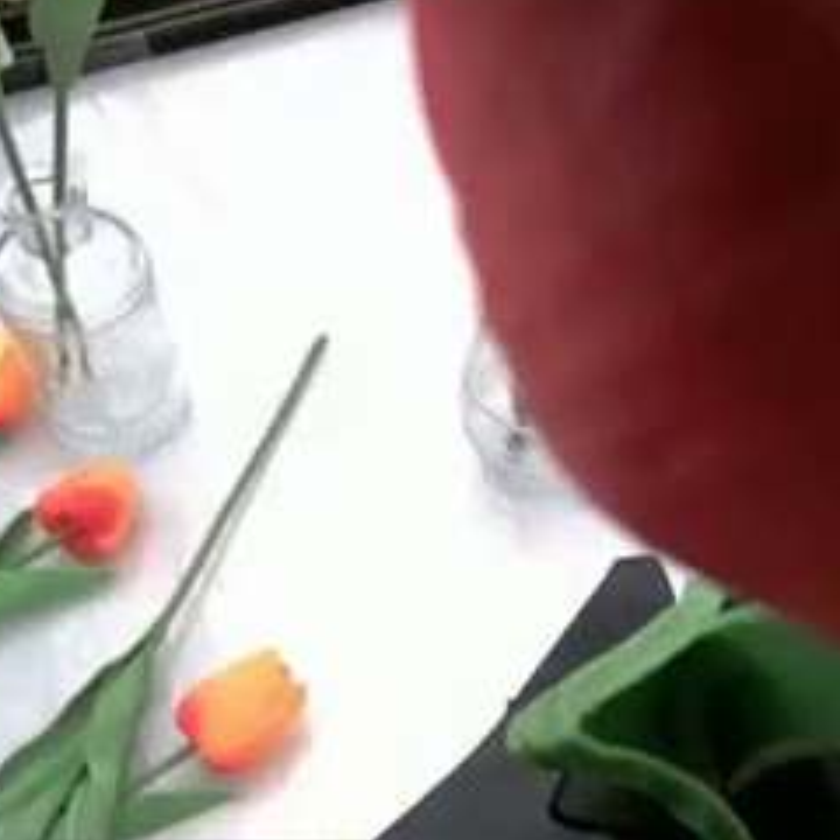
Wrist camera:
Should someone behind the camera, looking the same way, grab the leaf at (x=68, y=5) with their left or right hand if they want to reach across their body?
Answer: right
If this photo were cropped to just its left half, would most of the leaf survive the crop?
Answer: yes
